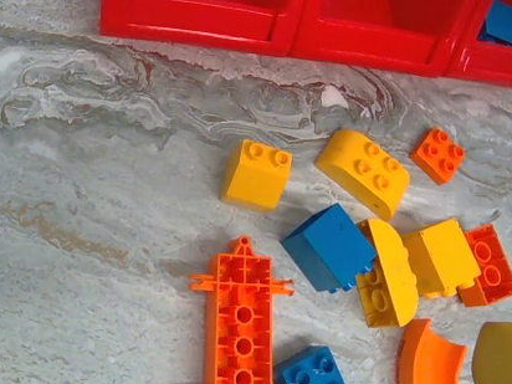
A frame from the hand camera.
Input: To tow the orange brick @ x=436, y=155 closer to the centre of the photo, which side of it should the rope be tied to, right or left? Return JSON.
Output: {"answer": "left"}
Input: Pushing the orange brick @ x=436, y=155 away from the small blue brick @ x=307, y=379: left or right, camera view? Return JSON.
Output: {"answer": "right"}
